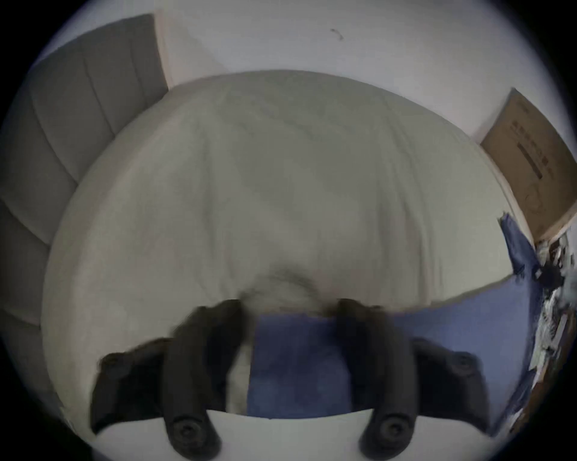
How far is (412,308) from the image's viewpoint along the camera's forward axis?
96 mm

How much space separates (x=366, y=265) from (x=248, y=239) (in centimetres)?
8.3

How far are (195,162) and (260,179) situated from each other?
7.6 centimetres

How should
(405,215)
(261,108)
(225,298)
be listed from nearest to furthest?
1. (225,298)
2. (405,215)
3. (261,108)

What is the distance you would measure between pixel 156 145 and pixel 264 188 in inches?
7.59

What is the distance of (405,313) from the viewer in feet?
0.315

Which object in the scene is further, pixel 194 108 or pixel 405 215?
pixel 194 108

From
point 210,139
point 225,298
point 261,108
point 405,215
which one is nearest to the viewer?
point 225,298

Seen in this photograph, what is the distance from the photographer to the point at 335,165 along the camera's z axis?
0.494 feet

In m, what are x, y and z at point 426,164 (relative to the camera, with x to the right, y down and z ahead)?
(0.188, -0.091, 0.171)

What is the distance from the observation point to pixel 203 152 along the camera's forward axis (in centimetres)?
15.7

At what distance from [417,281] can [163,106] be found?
0.546m

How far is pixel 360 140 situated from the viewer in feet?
0.582

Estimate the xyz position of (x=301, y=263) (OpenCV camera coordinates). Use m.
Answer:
(0.008, 0.020, 0.107)

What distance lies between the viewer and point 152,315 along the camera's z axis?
8.4cm

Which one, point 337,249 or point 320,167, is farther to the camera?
point 320,167

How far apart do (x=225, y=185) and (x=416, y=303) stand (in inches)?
6.98

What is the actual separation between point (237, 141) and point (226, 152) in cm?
2.1

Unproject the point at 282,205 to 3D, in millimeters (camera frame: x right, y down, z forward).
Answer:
(-5, -20, 127)

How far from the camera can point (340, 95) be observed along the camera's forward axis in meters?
0.259

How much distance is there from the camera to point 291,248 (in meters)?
0.111

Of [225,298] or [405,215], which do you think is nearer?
[225,298]

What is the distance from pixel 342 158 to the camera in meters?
0.156
